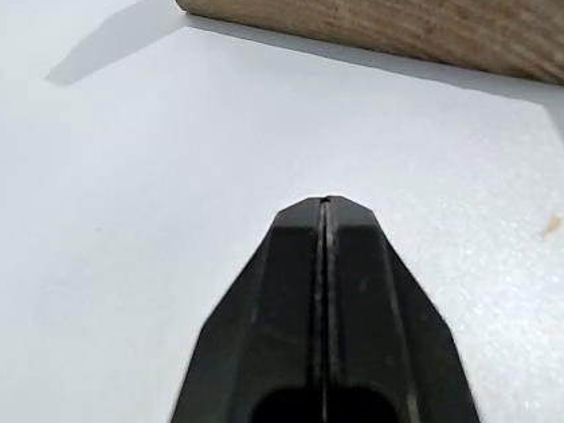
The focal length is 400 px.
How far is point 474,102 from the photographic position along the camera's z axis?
110 millimetres

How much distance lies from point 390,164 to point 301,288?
58 millimetres

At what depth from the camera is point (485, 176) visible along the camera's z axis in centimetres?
9.7

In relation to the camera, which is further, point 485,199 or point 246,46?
point 246,46

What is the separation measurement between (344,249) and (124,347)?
7.3cm

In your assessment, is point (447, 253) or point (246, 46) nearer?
point (447, 253)

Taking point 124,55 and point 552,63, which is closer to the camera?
point 552,63

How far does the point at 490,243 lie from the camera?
8.8 centimetres

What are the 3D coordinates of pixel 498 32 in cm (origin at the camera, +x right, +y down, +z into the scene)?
(5.9, -4.9, 10.4)

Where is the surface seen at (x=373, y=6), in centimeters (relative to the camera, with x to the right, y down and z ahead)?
(3.0, -6.6, 12.7)

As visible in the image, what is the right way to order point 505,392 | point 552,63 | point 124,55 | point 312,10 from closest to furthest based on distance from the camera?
point 505,392 → point 552,63 → point 312,10 → point 124,55

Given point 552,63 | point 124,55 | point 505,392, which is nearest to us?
point 505,392

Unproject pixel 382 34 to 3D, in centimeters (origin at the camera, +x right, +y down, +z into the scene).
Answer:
(3.4, -6.0, 13.2)

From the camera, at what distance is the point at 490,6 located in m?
0.101

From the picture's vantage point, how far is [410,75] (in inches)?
4.93

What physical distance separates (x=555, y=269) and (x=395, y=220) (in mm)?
36

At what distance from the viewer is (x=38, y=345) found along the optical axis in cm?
12.5

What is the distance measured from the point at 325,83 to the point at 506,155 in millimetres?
66

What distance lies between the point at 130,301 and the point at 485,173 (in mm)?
102

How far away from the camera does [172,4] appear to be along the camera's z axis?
0.211m

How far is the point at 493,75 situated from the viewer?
11.3 centimetres

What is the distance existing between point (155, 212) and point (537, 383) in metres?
0.113

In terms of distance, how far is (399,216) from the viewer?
0.101 metres
